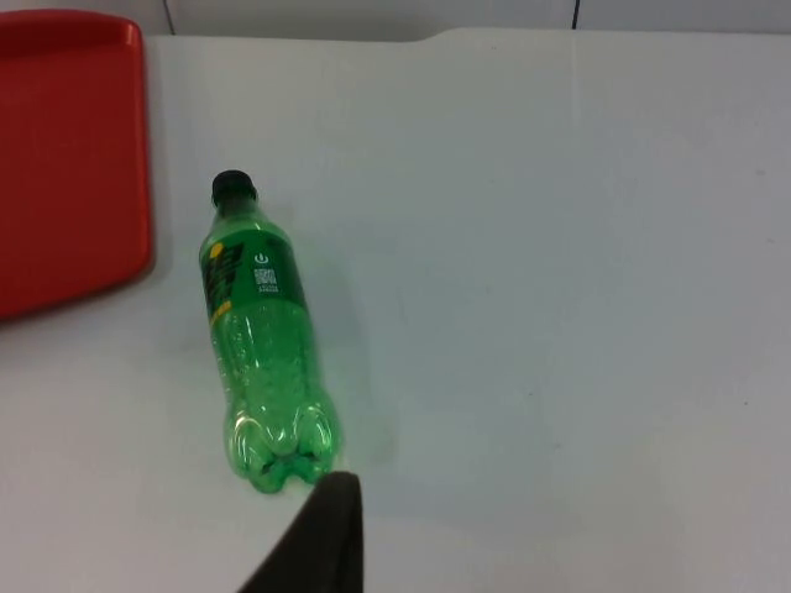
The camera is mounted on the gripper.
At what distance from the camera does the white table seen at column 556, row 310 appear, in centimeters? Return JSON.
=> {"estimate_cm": 50.6}
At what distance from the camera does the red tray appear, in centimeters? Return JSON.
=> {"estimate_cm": 62.4}
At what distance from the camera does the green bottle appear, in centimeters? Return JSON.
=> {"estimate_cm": 42.6}
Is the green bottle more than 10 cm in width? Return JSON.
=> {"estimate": false}
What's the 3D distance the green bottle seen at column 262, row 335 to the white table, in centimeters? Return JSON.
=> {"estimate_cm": 20.1}
